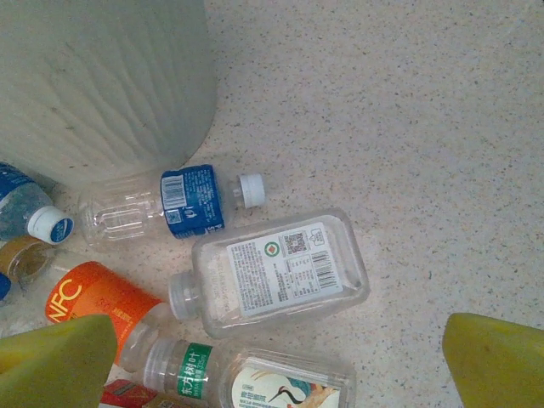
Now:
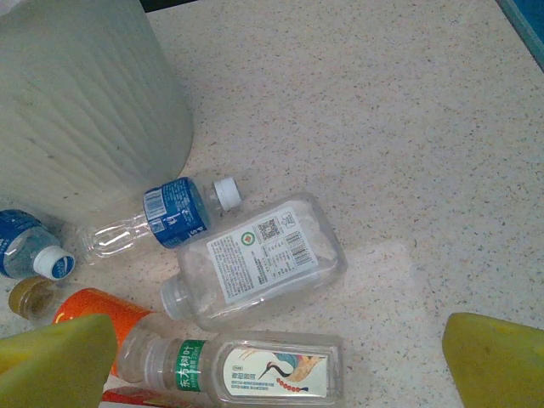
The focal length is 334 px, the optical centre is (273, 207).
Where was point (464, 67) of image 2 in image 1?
[509, 98]
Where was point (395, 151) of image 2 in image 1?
[426, 175]
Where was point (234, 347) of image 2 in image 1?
[246, 364]
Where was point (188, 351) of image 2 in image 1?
[194, 359]
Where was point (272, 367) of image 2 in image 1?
[284, 392]
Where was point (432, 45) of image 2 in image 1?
[481, 66]
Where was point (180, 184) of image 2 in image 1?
[205, 175]
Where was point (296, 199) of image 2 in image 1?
[328, 215]
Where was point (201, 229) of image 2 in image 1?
[219, 227]
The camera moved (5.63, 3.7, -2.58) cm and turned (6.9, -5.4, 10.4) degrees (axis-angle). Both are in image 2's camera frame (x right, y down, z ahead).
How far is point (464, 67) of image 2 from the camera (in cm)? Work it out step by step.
Same point in image 1: (509, 98)
Lens distortion: small
With the camera's turn undone = (509, 98) rotated by (-6.9, 5.4, -10.4) degrees = (527, 91)
Disparity in x = 527 - 464 = 63 px
Pixels from centre = 527 - 273 = 254 px
Depth = (focal length * move right - pixels from centre * move ahead) / disparity = (334 * 5.63 - 254 * (-2.58)) / 63 = (1880.42 - (-655.32)) / 63 = 2535.74 / 63 = 40.2 cm
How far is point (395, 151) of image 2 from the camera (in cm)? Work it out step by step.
Same point in image 1: (426, 175)
Lens distortion: small
With the camera's turn undone = (426, 175) rotated by (-6.9, 5.4, -10.4) degrees = (459, 184)
Disparity in x = 459 - 395 = 64 px
Pixels from centre = 459 - 273 = 186 px
Depth = (focal length * move right - pixels from centre * move ahead) / disparity = (334 * 5.63 - 186 * (-2.58)) / 64 = (1880.42 - (-479.88)) / 64 = 2360.3 / 64 = 36.9 cm
